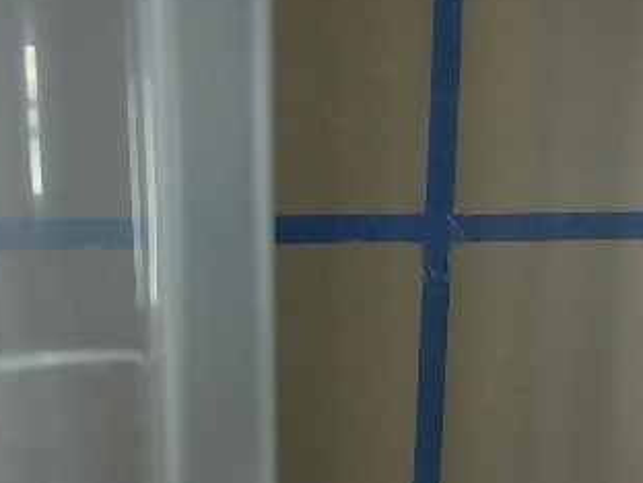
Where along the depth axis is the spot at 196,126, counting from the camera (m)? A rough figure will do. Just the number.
0.31
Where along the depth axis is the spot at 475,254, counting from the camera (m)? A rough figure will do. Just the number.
0.33
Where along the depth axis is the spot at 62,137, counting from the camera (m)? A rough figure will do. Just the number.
0.30
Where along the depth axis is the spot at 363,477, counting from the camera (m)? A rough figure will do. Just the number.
0.35
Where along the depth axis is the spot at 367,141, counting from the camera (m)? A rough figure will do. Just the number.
0.31
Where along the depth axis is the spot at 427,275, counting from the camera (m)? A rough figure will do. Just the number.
0.33
